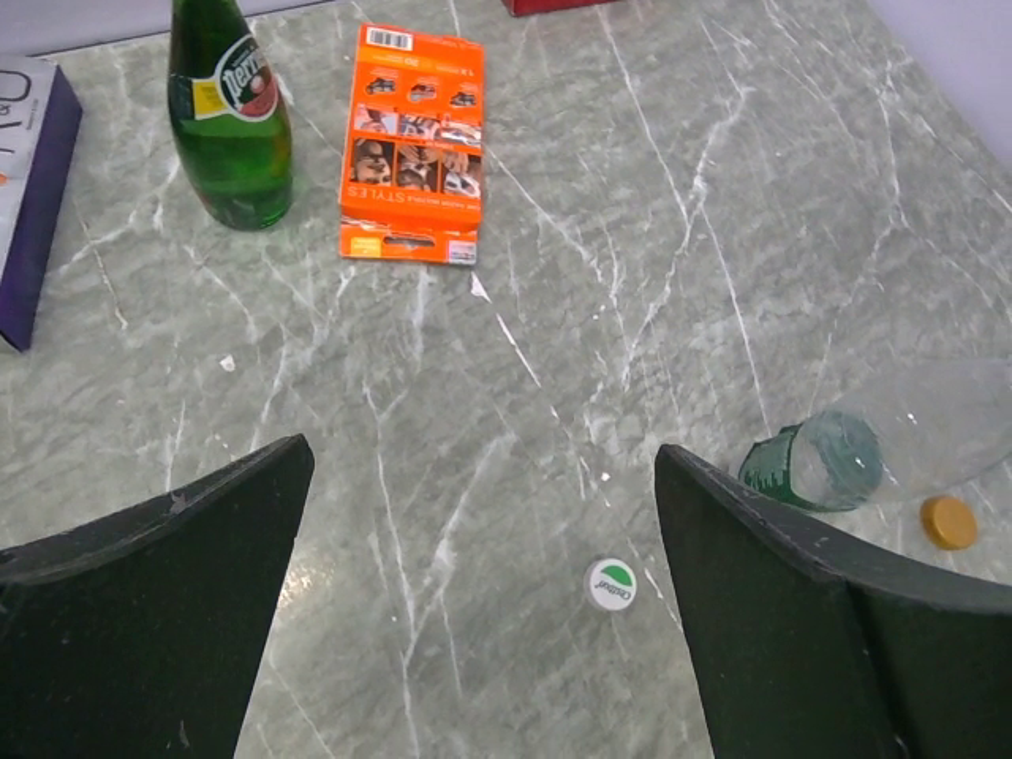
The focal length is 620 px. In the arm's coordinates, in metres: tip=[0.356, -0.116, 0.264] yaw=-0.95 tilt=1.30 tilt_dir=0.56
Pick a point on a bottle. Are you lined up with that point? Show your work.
Bottle: pixel (226, 106)
Going straight down, the gripper lands at: (406, 574)
Error right in the picture ≈ -0.122 m
Error up in the picture ≈ 0.221 m
Picture right, in the arm's axes = (cos(yaw), sin(yaw)) = (cos(-0.95), sin(-0.95)) = (0.582, -0.813)
Picture up, in the arm's axes = (-sin(yaw), cos(yaw)) = (0.813, 0.582)
Move = error right · picture right + error up · picture up = -0.122 · (0.582, -0.813) + 0.221 · (0.813, 0.582) = (0.109, 0.228) m
Target = tip + move = (0.356, -0.116) + (0.109, 0.228) = (0.465, 0.112) m
Length of the move = √(0.109² + 0.228²) = 0.253 m
Lined up (within 0.02 m)? 0.253 ≥ 0.02, so no
